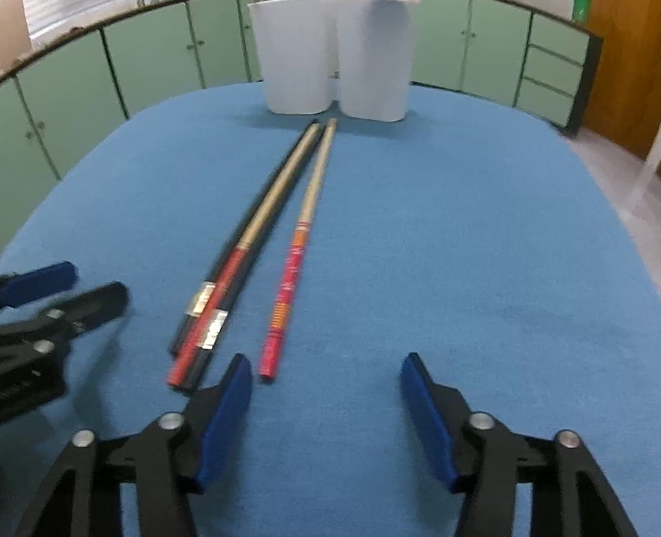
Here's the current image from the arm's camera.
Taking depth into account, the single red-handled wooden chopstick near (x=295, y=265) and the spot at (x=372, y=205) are seven centimetres apart.
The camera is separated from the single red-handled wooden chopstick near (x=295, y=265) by seventeen centimetres.
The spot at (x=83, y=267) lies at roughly eighteen centimetres from the camera.
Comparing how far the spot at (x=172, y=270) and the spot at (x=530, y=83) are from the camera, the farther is the spot at (x=530, y=83).
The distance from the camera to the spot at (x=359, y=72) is twenty-four centimetres.
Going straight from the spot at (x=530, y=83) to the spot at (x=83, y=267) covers two hundred fifteen centimetres.
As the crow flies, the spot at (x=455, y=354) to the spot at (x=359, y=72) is twenty-four centimetres.
